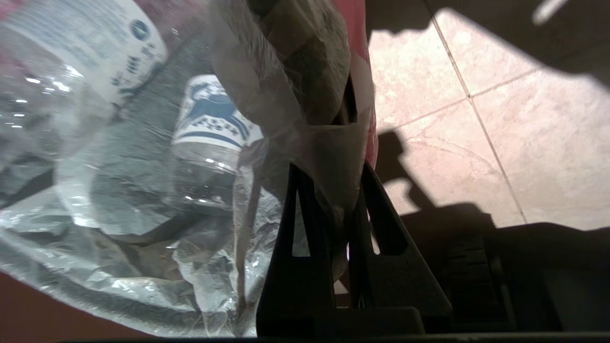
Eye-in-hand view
**Question:** What's the depth to the surface at (585, 134)? Reply in plain English.
**Answer:** From the viewpoint of this photo, the surface at (585, 134) is 0.349 meters away.

**Question:** What distance is the surface at (394, 36) from the camera at? Reply in plain English.
**Answer:** The camera is separated from the surface at (394, 36) by 0.330 meters.

**Question:** Find which of the surface at (429, 216) and the surface at (542, 188) lies farther from the camera. Reply in plain English.
**Answer:** Comparing the surface at (542, 188) and the surface at (429, 216), the more distant object is the surface at (429, 216).

